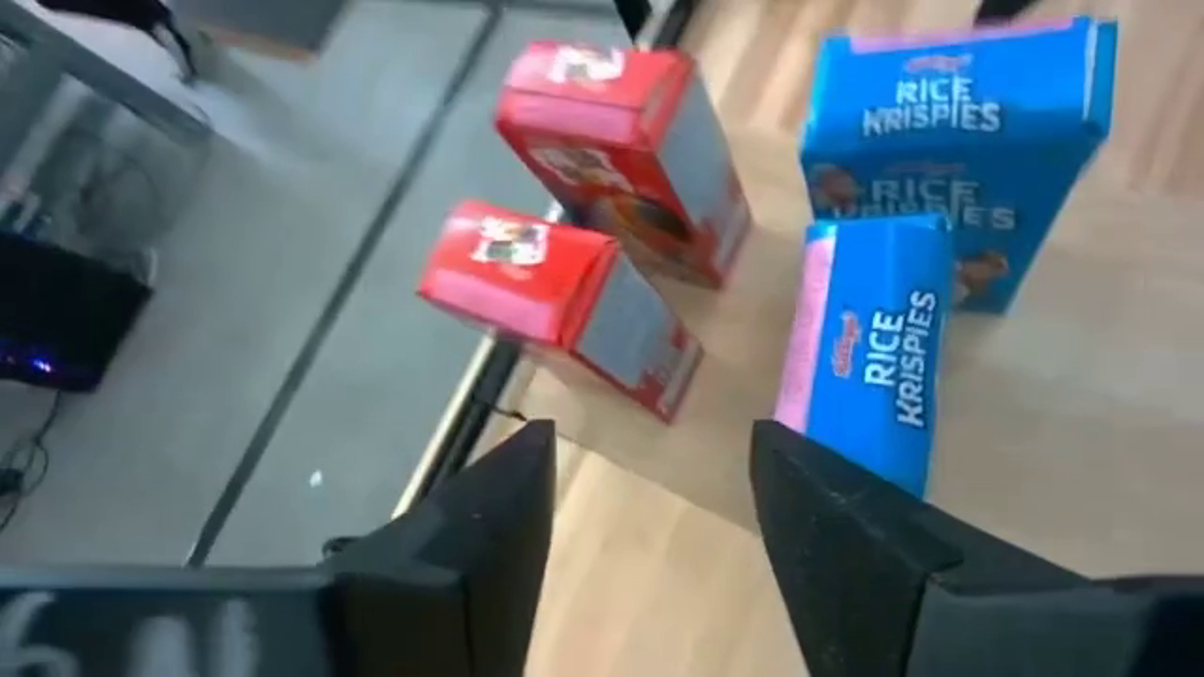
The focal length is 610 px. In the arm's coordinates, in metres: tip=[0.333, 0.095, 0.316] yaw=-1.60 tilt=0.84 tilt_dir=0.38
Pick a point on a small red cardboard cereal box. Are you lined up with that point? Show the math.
Small red cardboard cereal box: at (540, 279)
Where the gripper would land, going straight down: (800, 539)
Offset right in the image ~ -0.056 m
Offset up in the image ~ 0.072 m
Image right, in the arm's axes = (cos(yaw), sin(yaw)) = (cos(-1.60), sin(-1.60)) = (-0.029, -1.000)
Image up, in the arm's axes = (-sin(yaw), cos(yaw)) = (1.000, -0.029)
Move = offset right * image right + offset up * image up = -0.056 * (-0.029, -1.000) + 0.072 * (1.000, -0.029) = (0.074, 0.054) m
Target = tip + move = (0.333, 0.095) + (0.074, 0.054) = (0.407, 0.149) m
Distance to move = sqrt(0.074**2 + 0.054**2) = 0.092 m
Lined up (within 0.02 m)? 0.092 >= 0.02, so no
